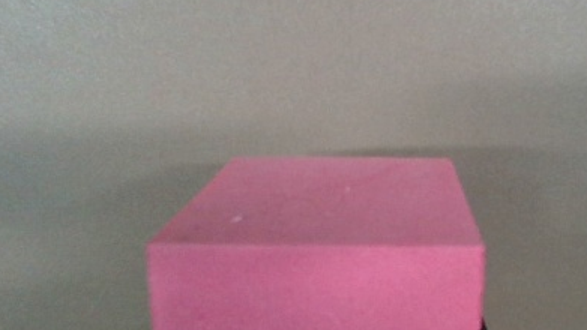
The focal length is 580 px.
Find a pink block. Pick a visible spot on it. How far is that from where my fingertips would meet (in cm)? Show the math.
Where the fingertips would meet: at (337, 329), depth ≈ 16.4 cm
Pink block: at (317, 282), depth ≈ 10.2 cm
Forward = object depth - fingertip depth = 10.2 - 16.4 = -6.2 cm
Right of the fingertips ≈ 0.0 cm
Down from the fingertips ≈ -3.2 cm
Distance = sqrt(forward^2 + right^2 + down^2) = sqrt((-6.2)^2 + 0.0^2 + (-3.2)^2) = 7.0 cm
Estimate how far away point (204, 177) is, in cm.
20.3
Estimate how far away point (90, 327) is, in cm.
21.0
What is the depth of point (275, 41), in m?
0.198
